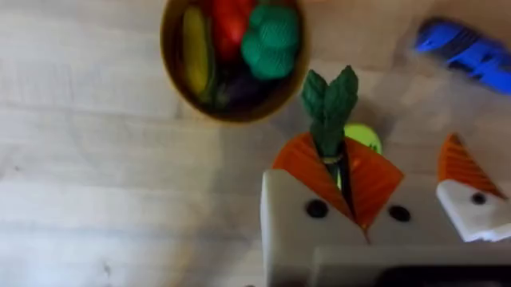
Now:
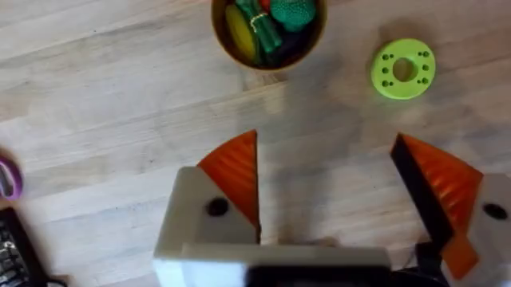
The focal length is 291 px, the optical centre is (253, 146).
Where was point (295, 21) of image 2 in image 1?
[266, 70]
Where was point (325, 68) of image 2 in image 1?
[277, 127]
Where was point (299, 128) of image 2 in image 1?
[228, 184]
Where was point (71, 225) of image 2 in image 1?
out of view
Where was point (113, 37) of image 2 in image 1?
out of view
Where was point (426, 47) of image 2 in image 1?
[382, 143]
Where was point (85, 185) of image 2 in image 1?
out of view
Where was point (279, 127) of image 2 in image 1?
[205, 175]
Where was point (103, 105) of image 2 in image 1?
out of view
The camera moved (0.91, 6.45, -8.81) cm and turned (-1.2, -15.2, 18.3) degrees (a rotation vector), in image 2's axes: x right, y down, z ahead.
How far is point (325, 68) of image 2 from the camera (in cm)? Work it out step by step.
In image 1: (277, 127)
Lens distortion: small
Corrected for the turn = (277, 127) rotated by (1.2, 15.2, -18.3) degrees = (348, 100)
Shift in y = 100 - 68 = 32 px
Pixels from centre = 100 - 146 = -46 px
Depth = (focal length * move down - pixels from centre * move ahead) / shift = (291 * 6.45 - (-46) * (-8.81)) / 32 = (1876.95 - 405.26) / 32 = 1471.69 / 32 = 46.0 cm
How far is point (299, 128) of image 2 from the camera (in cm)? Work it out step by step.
In image 1: (228, 184)
Lens distortion: small
Corrected for the turn = (228, 184) rotated by (1.2, 15.2, -18.3) degrees = (317, 172)
Shift in y = 172 - 128 = 44 px
Pixels from centre = 172 - 146 = 26 px
Depth = (focal length * move down - pixels from centre * move ahead) / shift = (291 * 6.45 - 26 * (-8.81)) / 44 = (1876.95 - (-229.06)) / 44 = 2106.01 / 44 = 47.9 cm
